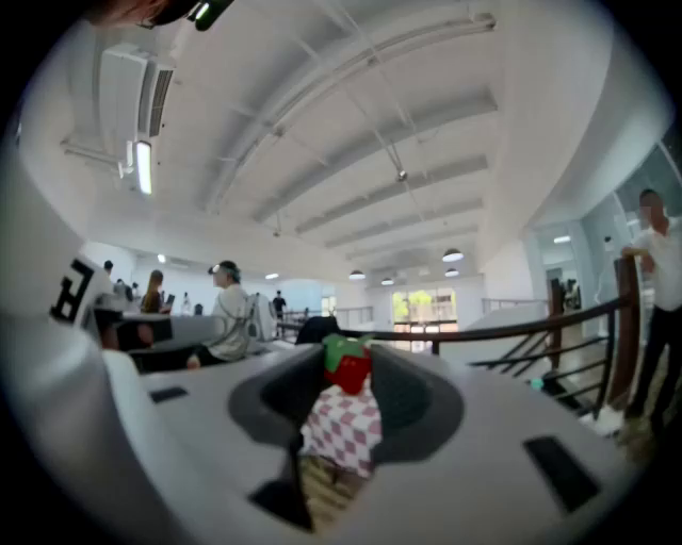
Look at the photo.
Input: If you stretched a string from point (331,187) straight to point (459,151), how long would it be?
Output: 272.7 cm
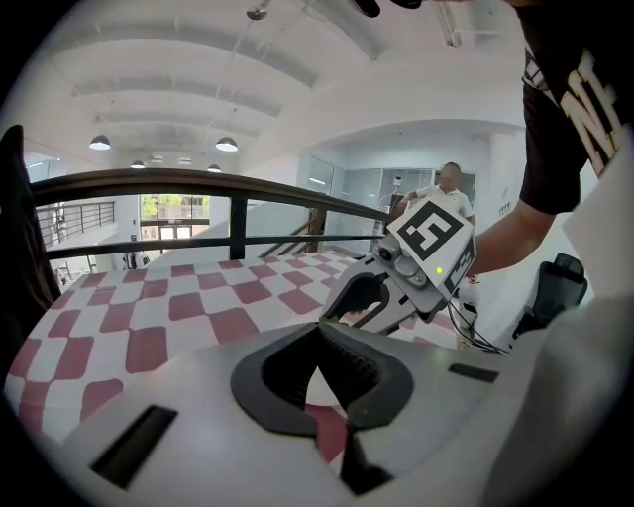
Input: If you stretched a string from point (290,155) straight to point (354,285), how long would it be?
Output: 387.2 cm
